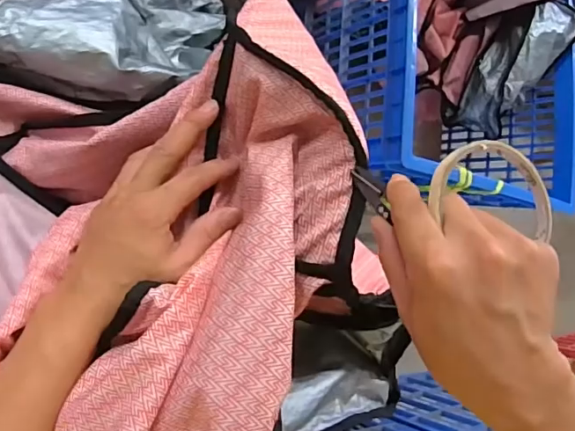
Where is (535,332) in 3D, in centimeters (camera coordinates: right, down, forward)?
(13.1, 6.1, 25.7)

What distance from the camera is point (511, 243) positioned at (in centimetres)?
25.7

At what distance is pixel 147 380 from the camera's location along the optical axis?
1.022 ft

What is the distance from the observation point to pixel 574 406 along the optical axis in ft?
0.845

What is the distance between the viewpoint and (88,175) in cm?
43.1

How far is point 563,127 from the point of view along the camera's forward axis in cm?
116.7

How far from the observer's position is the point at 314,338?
1.501ft

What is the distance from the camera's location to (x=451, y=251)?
0.258 metres

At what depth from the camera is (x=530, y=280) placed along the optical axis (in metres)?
0.254

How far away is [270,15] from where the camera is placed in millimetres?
433
